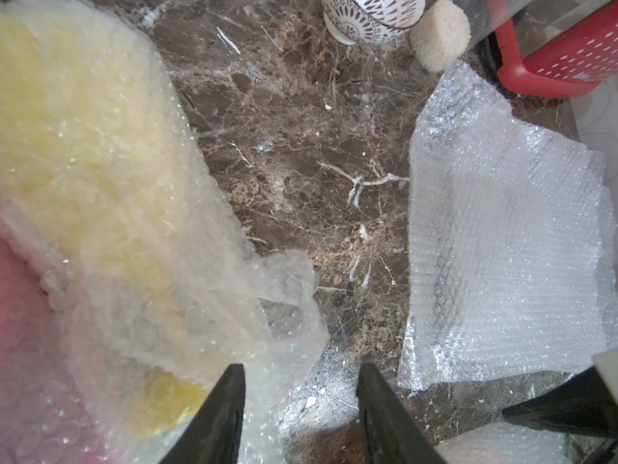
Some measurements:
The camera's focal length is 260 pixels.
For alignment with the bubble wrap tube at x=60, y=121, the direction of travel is left.
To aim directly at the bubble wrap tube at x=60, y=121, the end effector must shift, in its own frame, up.
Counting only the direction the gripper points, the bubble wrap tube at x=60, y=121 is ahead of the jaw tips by 44mm.
